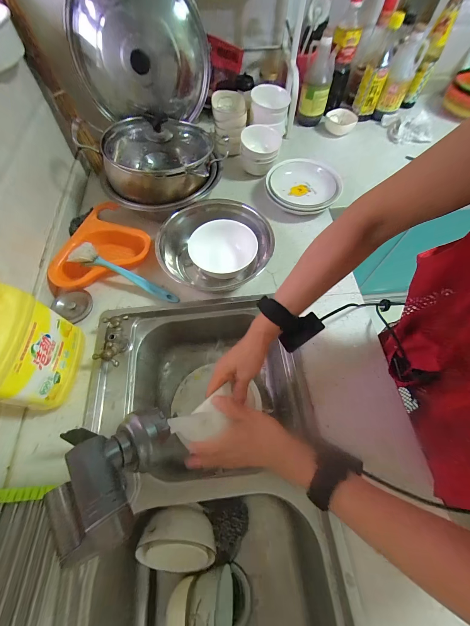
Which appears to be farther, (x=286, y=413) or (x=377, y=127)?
(x=377, y=127)

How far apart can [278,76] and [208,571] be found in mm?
1228

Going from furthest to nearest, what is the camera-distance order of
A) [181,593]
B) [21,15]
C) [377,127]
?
[377,127]
[21,15]
[181,593]

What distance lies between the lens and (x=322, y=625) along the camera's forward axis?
0.423 metres

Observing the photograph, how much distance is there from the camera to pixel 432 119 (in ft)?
2.553

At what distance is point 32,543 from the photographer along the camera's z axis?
0.382 m

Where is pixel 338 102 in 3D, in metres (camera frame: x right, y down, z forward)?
(0.367, -0.750, 0.871)

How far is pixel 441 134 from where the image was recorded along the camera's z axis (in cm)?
79.4

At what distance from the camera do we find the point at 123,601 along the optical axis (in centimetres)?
49.7

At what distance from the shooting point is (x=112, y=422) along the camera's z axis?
43.8cm

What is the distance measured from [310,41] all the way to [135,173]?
657 mm

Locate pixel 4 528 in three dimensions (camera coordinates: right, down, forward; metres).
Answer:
(-0.343, 0.320, 0.365)

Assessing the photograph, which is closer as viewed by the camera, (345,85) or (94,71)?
(94,71)

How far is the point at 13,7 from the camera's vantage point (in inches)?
18.85

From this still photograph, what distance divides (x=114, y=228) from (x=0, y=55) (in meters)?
0.410

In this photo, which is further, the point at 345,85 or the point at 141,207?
the point at 345,85

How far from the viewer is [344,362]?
480 millimetres

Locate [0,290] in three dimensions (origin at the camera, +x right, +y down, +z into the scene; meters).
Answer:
(-0.317, -0.031, 0.331)

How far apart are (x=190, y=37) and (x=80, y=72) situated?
10.90 inches

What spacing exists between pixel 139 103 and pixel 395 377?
87.2 cm

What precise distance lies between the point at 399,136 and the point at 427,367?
0.791 m

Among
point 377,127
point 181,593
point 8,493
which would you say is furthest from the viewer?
point 377,127

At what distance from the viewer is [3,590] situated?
13.56 inches
